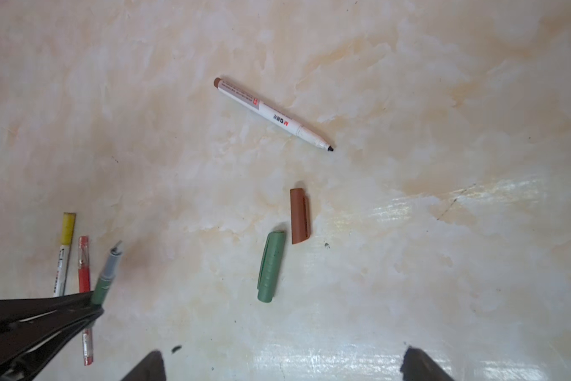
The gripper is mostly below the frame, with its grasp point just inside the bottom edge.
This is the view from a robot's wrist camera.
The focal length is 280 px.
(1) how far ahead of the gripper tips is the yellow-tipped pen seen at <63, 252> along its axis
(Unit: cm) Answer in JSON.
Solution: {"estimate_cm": 25.1}
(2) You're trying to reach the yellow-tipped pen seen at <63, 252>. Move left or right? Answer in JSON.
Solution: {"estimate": "left"}
